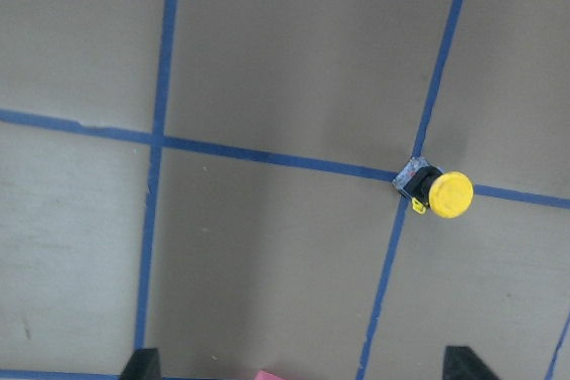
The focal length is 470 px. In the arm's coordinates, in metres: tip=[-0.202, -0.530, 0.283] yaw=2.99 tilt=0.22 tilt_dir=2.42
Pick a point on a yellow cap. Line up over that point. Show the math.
Yellow cap: at (452, 188)
Going straight down, the gripper lands at: (227, 184)
Offset right in the picture ≈ 0.178 m
Offset up in the picture ≈ 0.002 m
Picture right, in the arm's axes = (cos(yaw), sin(yaw)) = (cos(2.99), sin(2.99)) = (-0.989, 0.151)
Picture up, in the arm's axes = (-sin(yaw), cos(yaw)) = (-0.151, -0.989)
Move = offset right × picture right + offset up × picture up = 0.178 × (-0.989, 0.151) + 0.002 × (-0.151, -0.989) = (-0.176, 0.025) m
Target = tip + move = (-0.202, -0.530) + (-0.176, 0.025) = (-0.378, -0.505) m
Distance to move = √((-0.176)² + 0.025²) = 0.178 m
Lined up before moving (within 0.02 m)? 0.178 ≥ 0.02, so no
